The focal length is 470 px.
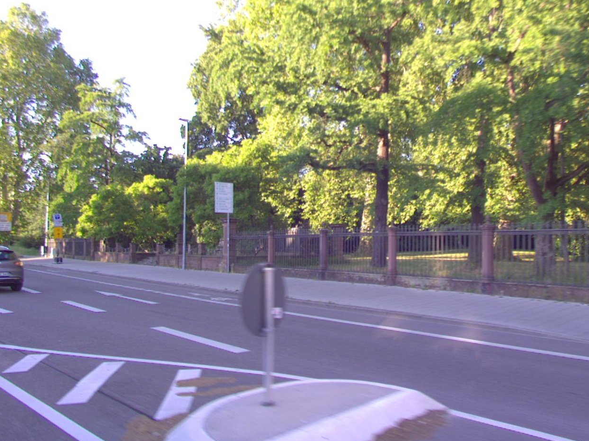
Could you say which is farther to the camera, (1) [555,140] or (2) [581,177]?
(2) [581,177]

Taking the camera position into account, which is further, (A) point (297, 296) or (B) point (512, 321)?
(A) point (297, 296)

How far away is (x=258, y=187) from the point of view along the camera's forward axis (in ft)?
91.8

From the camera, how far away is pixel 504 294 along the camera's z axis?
12.9m

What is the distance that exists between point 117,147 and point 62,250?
12007 millimetres

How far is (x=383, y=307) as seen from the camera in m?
11.7

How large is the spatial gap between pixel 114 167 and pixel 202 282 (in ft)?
105

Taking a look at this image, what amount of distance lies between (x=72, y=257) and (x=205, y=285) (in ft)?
112

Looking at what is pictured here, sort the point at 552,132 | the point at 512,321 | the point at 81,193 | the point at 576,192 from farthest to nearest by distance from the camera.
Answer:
1. the point at 81,193
2. the point at 576,192
3. the point at 552,132
4. the point at 512,321

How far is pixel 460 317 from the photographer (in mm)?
10014

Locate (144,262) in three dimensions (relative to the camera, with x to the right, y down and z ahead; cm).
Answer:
(-1091, 301, 3583)

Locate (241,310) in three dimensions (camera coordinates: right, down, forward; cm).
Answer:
(-130, 220, 1192)

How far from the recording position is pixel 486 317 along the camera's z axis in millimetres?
9839

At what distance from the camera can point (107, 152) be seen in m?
48.4

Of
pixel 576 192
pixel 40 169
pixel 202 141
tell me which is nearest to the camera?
pixel 576 192

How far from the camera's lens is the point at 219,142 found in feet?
171

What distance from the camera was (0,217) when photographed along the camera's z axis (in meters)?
59.0

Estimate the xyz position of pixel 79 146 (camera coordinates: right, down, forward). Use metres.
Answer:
(-22.68, -7.59, 52.97)

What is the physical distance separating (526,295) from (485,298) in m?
1.13

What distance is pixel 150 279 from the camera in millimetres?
22345

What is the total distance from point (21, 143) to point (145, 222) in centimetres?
3215

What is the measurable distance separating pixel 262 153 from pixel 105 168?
31.1 m

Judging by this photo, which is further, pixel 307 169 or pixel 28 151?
pixel 28 151
